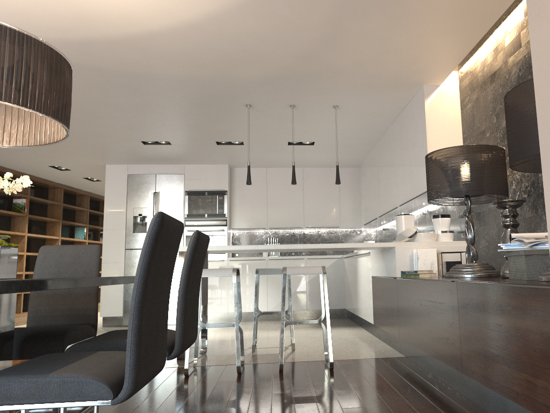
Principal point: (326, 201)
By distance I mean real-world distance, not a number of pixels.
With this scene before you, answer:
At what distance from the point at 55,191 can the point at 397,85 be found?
7.38 meters

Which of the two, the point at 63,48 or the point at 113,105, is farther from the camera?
the point at 113,105

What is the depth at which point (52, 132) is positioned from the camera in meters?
2.16

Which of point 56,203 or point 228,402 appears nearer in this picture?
point 228,402

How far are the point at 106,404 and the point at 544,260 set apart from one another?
2.10 metres

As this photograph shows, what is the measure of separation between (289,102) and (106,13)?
208 cm

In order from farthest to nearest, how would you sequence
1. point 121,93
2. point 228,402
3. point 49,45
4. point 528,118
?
point 121,93 → point 228,402 → point 528,118 → point 49,45

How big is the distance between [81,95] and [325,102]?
2398mm

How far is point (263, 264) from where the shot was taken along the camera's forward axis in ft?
24.6

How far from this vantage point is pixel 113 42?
355cm

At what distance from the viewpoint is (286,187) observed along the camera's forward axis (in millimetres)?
7963

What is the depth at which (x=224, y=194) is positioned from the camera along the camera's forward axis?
760 centimetres

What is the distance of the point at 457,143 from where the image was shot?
4.48 m

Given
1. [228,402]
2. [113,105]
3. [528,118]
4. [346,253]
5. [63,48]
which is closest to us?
[528,118]

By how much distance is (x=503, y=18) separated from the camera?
3.67m

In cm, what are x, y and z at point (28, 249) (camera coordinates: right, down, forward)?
(-529, 84, 837)

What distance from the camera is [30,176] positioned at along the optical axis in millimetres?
8045

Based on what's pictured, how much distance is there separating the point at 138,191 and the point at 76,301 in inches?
192

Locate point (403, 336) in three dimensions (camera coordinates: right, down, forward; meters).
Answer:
(0.65, 1.15, 4.04)

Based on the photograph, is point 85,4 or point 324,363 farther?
point 324,363

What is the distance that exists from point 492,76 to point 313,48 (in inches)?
58.3

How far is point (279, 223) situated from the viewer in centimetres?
787

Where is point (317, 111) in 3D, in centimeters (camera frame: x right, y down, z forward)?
(-11, -100, 522)
